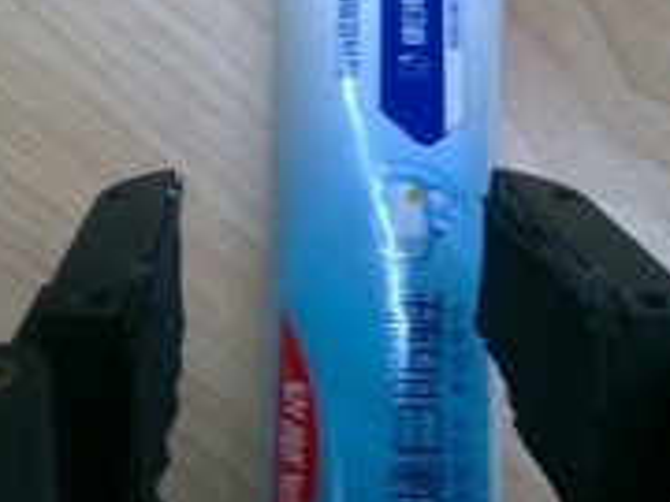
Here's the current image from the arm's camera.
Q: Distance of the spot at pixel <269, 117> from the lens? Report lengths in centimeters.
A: approx. 16.6 centimeters
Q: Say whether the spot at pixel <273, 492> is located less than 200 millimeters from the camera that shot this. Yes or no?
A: yes
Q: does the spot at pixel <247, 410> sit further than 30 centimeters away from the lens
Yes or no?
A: no
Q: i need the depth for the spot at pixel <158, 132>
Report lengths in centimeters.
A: approx. 16.5 centimeters
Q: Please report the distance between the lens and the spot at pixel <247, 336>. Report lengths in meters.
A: approx. 0.160 meters
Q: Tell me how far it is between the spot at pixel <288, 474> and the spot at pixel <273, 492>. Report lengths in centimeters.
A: approx. 0.5 centimeters
